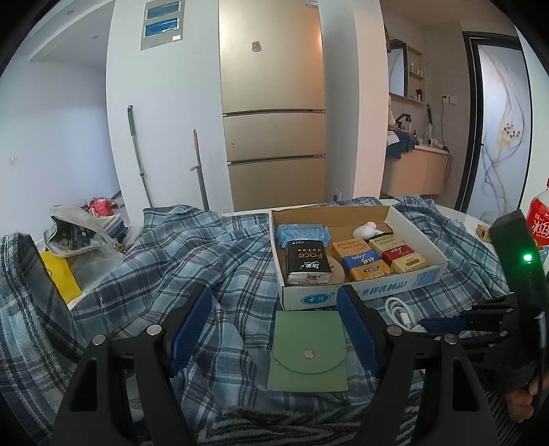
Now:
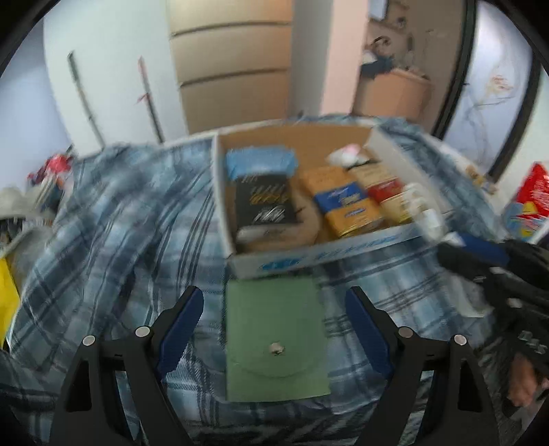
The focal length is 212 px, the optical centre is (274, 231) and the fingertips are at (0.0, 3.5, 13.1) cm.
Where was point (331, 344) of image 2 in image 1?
[350, 355]
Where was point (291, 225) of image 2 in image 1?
[325, 273]
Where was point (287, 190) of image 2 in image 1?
[323, 253]
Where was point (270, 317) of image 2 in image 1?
[306, 334]
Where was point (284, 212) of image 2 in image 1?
[321, 265]
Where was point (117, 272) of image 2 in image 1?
[191, 293]
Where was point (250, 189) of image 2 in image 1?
[297, 249]
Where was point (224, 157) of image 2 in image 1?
[276, 230]
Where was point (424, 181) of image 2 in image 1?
[429, 245]
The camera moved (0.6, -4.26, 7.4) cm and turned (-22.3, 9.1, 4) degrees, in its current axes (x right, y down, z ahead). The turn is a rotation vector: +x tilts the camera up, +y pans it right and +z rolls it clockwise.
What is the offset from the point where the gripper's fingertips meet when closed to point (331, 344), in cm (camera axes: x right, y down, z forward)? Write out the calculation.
In image 1: (350, 355)
Lens distortion: too large to triangulate
Depth ≈ 13.7 cm
Right of the camera ≈ 4.2 cm
Down from the camera ≈ 8.4 cm
From the fingertips = (right, down, depth) − fingertips = (4.2, 8.4, 13.7) − (0.0, 3.5, 13.1) = (4.2, 4.9, 0.6) cm
If I closed now, would that point be between the fingertips? no
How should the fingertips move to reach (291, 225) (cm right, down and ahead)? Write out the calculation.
In image 1: (325, 273)
Lens distortion: small
With the camera's turn undone = (325, 273) rotated by (22.3, -9.1, -4) degrees = (290, 187)
Parallax in y = 187 − 225 = -38 px
Pixels from centre = 187 − 231 = -44 px
Depth = (focal length × move down − pixels from centre × move ahead) ÷ parallax = (212 × (-4.26) − (-44) × 7.4) ÷ (-38) = (-903.12 − (-325.6)) ÷ (-38) = -577.52 ÷ (-38) = 15.2 cm
Right of the camera = (x − centre x) × depth ÷ focal length = (291 − 274) × 15.2 ÷ 212 = 1.2 cm
Down from the camera = (y − centre y) × depth ÷ focal length = (225 − 231) × 15.2 ÷ 212 = -0.4 cm
From the fingertips = (right, down, depth) − fingertips = (1.2, -0.4, 15.2) − (0.0, 3.5, 13.1) = (1.2, -3.9, 2.1) cm
If I closed now, would that point be between the fingertips? no
